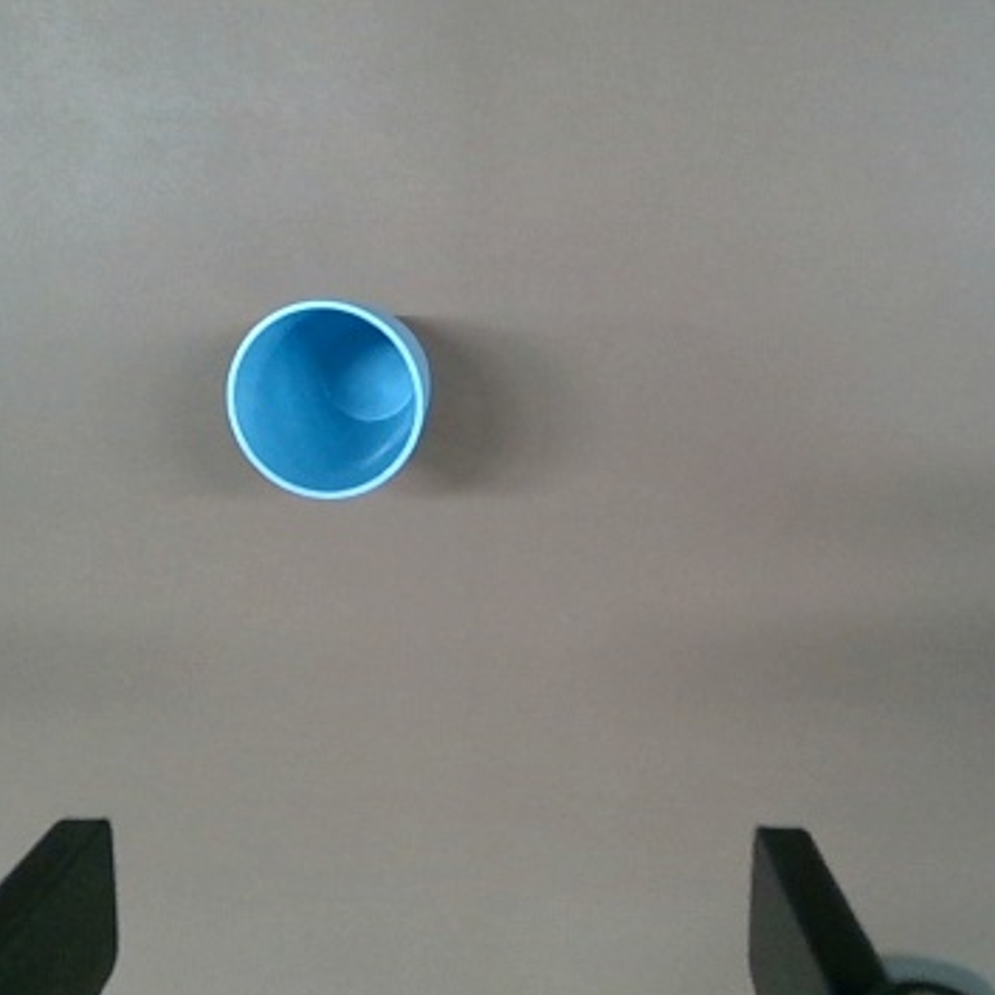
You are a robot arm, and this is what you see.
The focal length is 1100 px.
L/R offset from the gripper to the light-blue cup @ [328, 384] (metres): 0.08 left
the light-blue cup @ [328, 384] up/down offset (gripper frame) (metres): 0.05 up
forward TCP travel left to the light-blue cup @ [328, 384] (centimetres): 38
